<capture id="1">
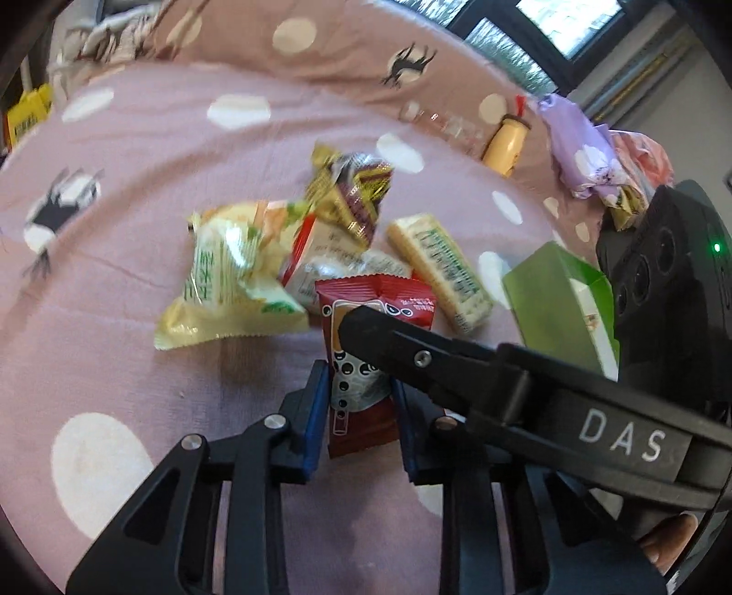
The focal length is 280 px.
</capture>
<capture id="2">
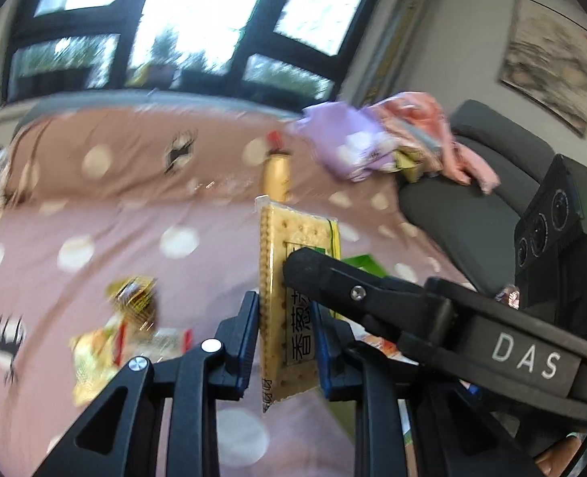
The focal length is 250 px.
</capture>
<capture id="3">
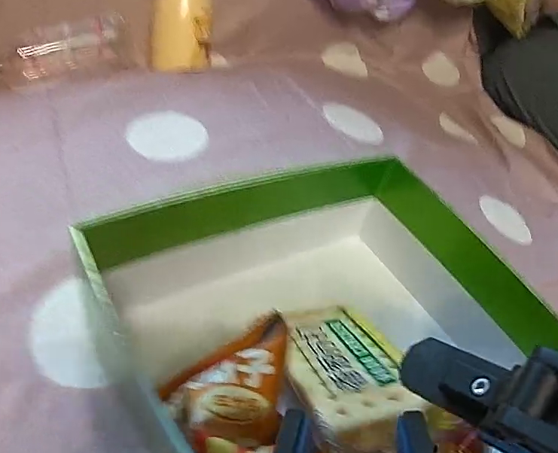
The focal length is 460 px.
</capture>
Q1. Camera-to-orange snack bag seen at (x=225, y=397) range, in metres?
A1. 0.158 metres

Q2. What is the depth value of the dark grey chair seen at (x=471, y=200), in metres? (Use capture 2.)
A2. 0.735 metres

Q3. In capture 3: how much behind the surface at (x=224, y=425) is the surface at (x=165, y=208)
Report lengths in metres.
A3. 0.056 metres

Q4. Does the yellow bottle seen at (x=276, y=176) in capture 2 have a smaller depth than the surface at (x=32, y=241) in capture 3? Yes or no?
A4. no

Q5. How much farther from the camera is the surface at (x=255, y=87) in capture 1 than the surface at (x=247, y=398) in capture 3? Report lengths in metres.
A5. 0.092 metres

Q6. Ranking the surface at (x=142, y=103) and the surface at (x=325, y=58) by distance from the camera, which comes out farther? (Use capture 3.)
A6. the surface at (x=325, y=58)

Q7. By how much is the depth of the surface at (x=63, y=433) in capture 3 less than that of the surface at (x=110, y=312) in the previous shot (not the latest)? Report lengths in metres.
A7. 0.066 metres

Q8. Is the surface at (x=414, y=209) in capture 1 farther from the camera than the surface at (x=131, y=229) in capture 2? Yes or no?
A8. no

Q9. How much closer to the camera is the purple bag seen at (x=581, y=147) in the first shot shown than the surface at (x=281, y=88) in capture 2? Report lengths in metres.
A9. 0.765 metres

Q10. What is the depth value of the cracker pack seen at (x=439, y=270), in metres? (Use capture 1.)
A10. 0.196 metres

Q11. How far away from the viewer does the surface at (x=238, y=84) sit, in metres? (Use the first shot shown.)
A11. 0.241 metres

